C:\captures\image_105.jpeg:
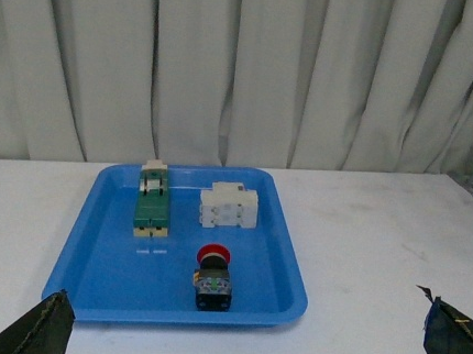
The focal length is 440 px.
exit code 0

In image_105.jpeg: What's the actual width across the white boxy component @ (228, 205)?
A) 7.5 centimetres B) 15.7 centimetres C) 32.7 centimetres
A
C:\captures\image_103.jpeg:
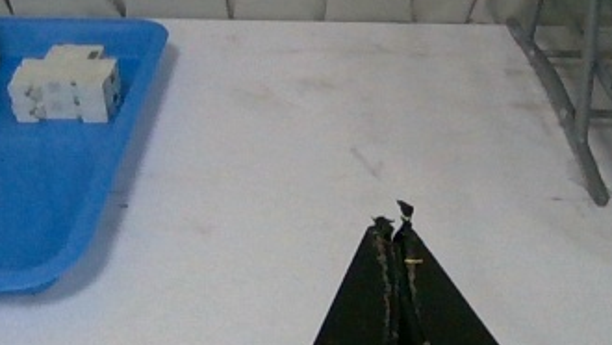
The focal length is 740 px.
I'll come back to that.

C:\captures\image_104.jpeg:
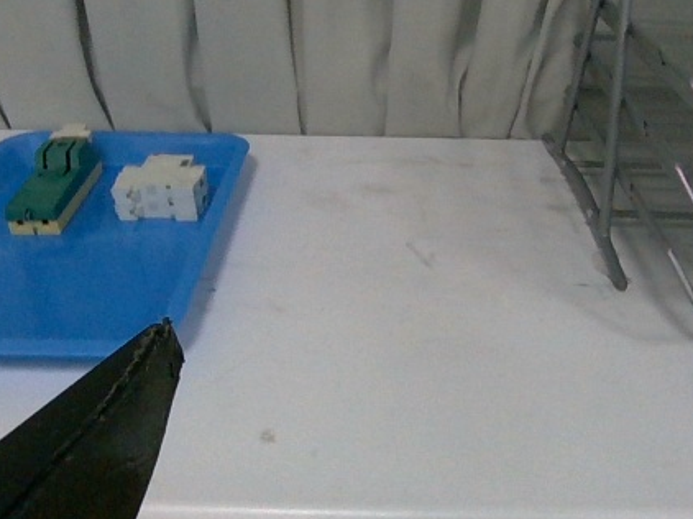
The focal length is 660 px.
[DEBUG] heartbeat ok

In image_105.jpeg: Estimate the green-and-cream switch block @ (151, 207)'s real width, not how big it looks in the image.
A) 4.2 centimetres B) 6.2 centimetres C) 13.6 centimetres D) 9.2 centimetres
A
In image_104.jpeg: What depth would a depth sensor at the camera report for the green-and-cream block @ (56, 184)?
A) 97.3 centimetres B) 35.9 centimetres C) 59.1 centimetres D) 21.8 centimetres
C
